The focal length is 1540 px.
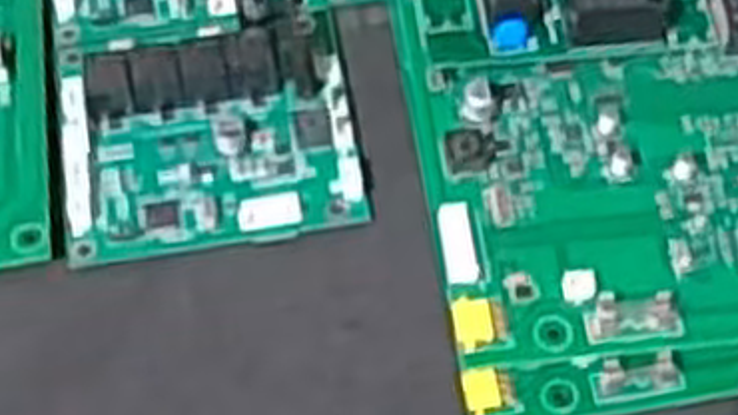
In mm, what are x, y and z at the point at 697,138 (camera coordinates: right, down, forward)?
(101, -21, 467)

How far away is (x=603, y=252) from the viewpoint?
44.5 cm

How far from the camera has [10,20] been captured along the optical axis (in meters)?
0.542

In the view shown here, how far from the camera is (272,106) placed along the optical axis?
1.681 ft

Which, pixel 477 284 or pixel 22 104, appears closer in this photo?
pixel 477 284

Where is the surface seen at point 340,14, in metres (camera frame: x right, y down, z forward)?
(-0.010, -0.068, 0.541)

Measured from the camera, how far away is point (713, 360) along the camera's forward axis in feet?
1.471

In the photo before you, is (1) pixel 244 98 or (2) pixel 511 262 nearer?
(2) pixel 511 262

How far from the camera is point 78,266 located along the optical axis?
19.22 inches

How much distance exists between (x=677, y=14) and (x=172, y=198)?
172mm

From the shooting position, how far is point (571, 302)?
0.433 metres

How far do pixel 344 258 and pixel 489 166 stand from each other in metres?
0.057

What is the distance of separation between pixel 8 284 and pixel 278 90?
0.106 m

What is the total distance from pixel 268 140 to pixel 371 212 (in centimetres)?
4.3

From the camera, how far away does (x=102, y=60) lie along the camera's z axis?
0.513 metres

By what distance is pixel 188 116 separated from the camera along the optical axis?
0.514 m

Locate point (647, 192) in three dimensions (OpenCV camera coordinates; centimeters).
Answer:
(8.3, -0.4, 45.6)

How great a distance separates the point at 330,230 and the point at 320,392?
2.27 inches

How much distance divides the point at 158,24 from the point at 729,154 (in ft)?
0.671

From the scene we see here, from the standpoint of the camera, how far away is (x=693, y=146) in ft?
1.527

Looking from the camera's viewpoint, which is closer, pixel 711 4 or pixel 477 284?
pixel 477 284
